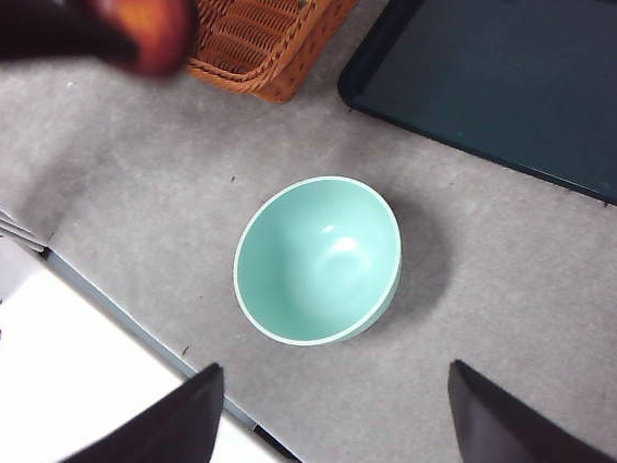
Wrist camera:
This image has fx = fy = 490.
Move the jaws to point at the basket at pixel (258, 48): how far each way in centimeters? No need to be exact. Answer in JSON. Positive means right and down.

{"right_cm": -7, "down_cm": -9}

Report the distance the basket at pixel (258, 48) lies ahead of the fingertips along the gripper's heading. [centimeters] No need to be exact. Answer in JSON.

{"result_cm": 42}

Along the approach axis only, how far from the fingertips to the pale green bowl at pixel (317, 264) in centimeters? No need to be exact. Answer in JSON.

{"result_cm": 25}

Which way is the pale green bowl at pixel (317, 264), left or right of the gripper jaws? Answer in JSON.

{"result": "left"}

